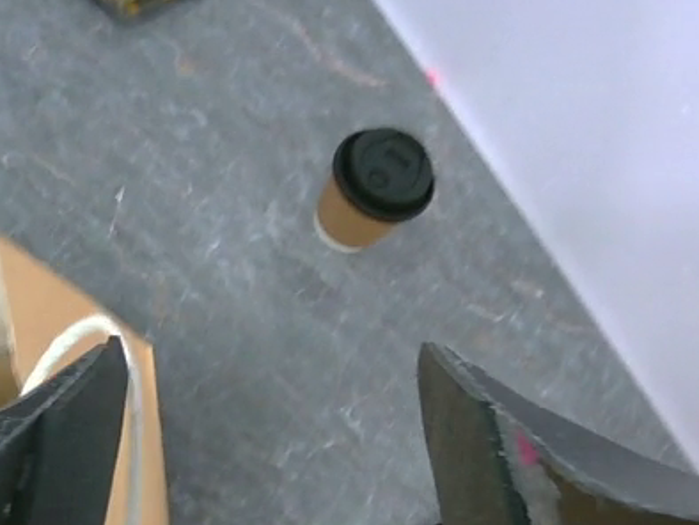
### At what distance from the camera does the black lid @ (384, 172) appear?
Looks like 0.565 m.

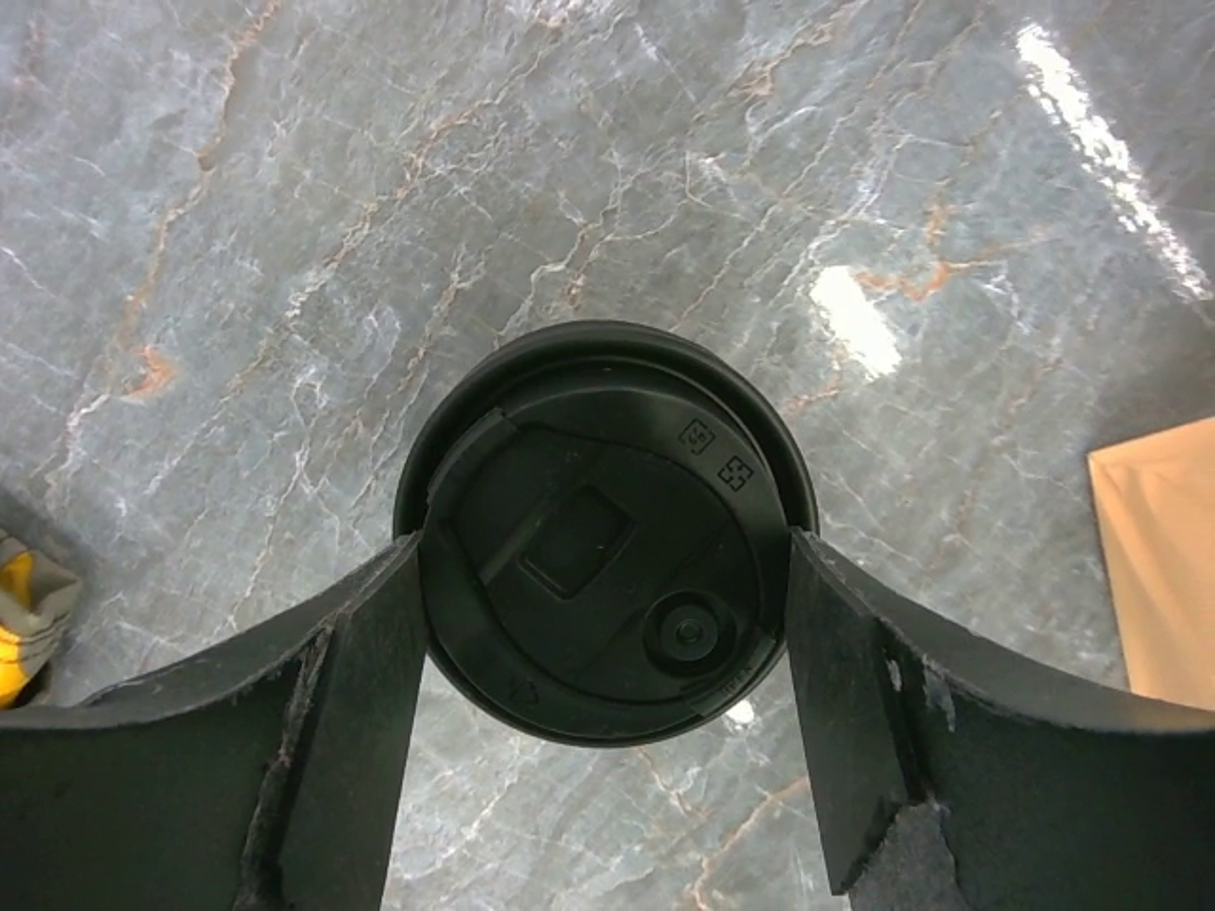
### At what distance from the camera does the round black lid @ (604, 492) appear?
Looks like 0.140 m.

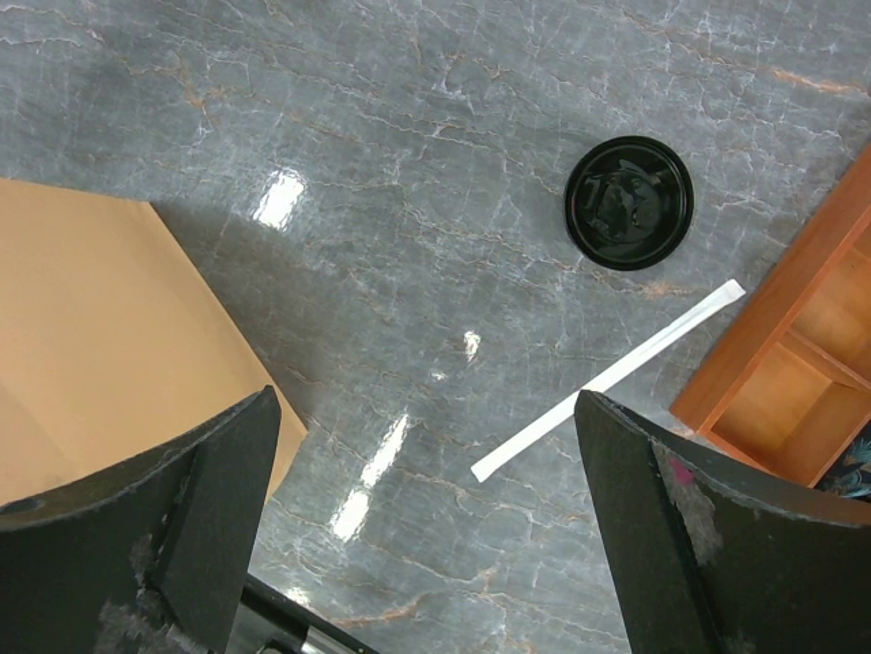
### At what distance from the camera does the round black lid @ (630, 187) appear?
Looks like 0.375 m.

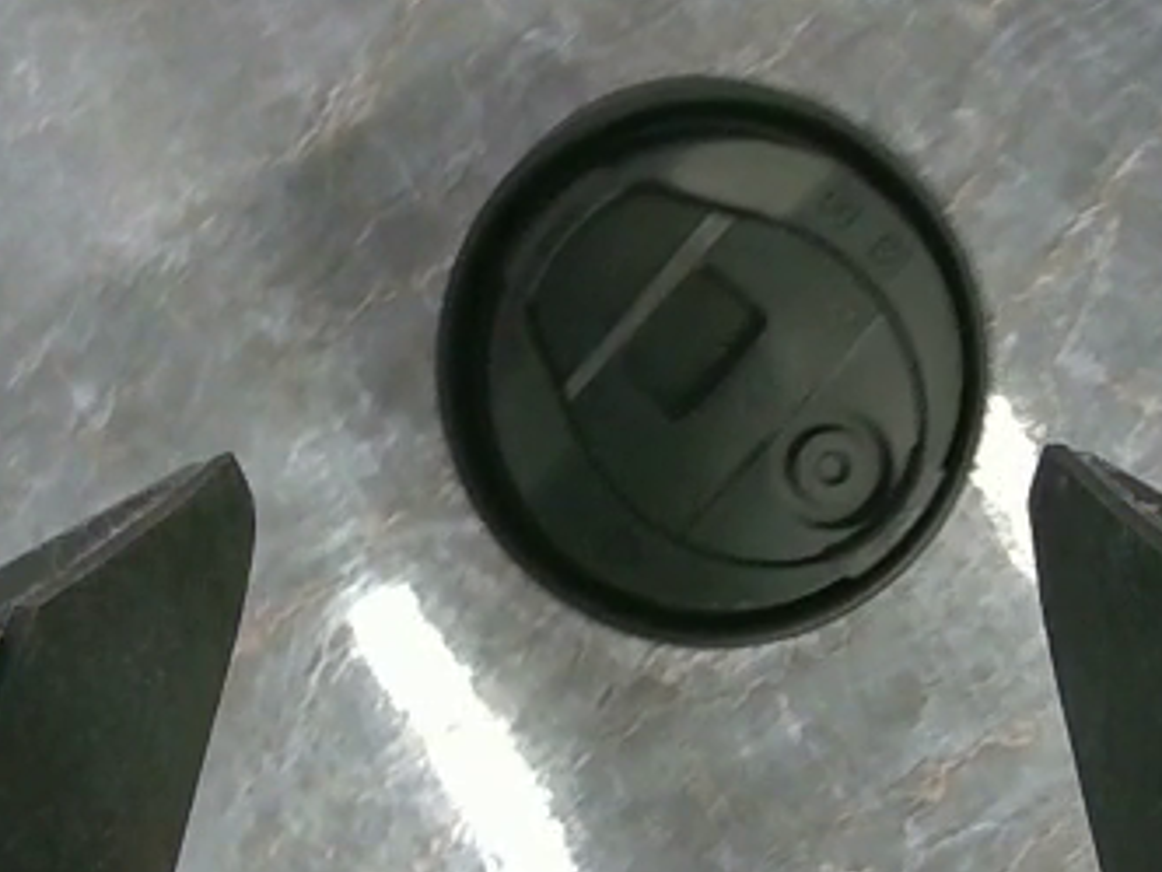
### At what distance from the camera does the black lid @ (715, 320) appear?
Looks like 0.203 m.

